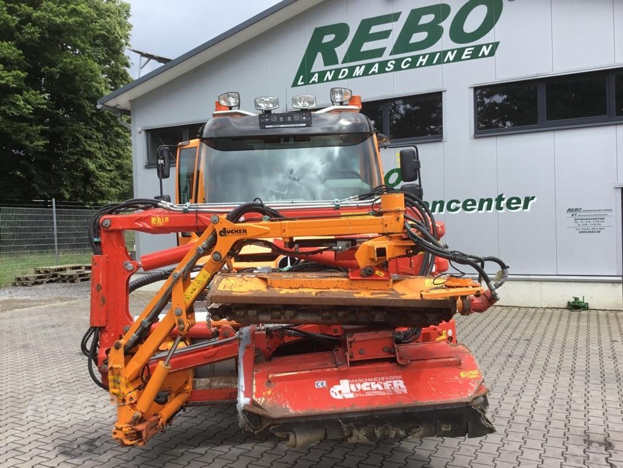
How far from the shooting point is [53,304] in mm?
11656

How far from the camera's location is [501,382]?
550 cm

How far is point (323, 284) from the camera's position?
288cm

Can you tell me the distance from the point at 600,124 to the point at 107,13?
24.3 meters

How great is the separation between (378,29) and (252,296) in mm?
8795

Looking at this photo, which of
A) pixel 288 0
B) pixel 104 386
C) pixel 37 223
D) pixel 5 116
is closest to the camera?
pixel 104 386

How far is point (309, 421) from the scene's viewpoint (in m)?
2.79

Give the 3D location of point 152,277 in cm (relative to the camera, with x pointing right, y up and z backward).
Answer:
(-118, -32, -388)

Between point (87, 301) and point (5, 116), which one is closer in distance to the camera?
point (87, 301)

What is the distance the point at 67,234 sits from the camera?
49.1ft

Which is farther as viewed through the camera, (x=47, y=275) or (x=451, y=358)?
(x=47, y=275)

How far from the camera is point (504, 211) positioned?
9.45m

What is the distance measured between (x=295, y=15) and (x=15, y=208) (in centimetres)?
885

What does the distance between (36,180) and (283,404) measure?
23200mm

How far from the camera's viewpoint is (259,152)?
4789mm

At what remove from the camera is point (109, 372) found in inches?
128

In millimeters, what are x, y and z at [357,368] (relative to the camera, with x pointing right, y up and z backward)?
(265, -775, -3008)

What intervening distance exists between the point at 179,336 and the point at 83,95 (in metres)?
23.2

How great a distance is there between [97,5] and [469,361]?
2737 centimetres

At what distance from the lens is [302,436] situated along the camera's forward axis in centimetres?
279

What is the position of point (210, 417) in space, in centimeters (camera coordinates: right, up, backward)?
(-92, -167, -473)

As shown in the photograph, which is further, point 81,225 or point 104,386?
point 81,225

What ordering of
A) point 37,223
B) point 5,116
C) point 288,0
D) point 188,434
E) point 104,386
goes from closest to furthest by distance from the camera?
point 104,386 < point 188,434 < point 288,0 < point 37,223 < point 5,116
